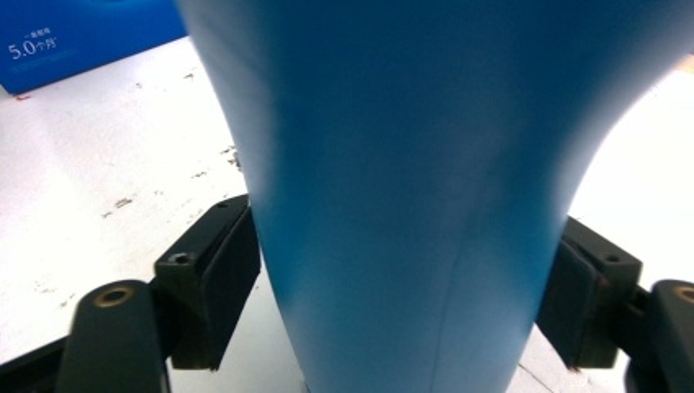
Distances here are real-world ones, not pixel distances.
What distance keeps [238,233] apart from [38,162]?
0.763 ft

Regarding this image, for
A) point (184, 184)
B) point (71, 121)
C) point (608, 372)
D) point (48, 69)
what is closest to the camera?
point (608, 372)

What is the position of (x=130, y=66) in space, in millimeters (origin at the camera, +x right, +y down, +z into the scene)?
(-196, -117, 320)

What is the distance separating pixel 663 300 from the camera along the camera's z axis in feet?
0.196

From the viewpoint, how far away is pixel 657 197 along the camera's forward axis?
17.8 centimetres

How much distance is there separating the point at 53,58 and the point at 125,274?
246 millimetres

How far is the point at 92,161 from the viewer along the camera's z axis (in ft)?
0.751

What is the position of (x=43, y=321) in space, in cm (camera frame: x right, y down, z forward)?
(-13.2, 5.5, 15.4)

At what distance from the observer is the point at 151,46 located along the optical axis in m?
0.343

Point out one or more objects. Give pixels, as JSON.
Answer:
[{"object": "blue bottle", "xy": [410, 164]}]

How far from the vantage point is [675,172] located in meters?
0.189

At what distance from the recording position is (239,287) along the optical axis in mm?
84

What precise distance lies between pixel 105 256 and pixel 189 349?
0.138 meters

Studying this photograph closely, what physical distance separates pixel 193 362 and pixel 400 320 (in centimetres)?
4.3

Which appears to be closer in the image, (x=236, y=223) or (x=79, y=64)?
(x=236, y=223)

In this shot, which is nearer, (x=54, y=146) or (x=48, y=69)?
(x=54, y=146)

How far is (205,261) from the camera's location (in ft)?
0.226

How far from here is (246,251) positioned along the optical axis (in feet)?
0.286
